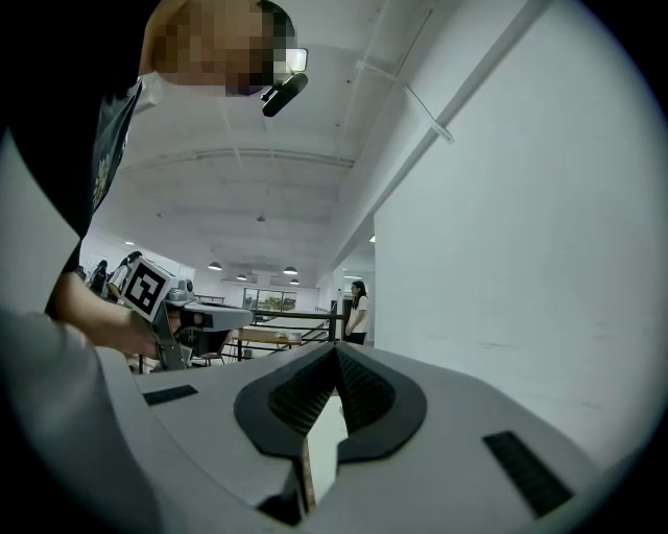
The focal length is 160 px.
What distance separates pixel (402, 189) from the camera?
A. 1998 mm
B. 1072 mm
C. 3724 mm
B
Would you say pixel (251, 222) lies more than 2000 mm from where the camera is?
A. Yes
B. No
A
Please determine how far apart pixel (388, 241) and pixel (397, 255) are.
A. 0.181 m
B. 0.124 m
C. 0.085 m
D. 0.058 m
A
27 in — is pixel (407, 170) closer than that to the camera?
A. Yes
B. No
B
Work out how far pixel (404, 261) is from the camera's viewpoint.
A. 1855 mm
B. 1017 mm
B
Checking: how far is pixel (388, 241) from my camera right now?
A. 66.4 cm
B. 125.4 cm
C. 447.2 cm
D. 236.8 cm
B
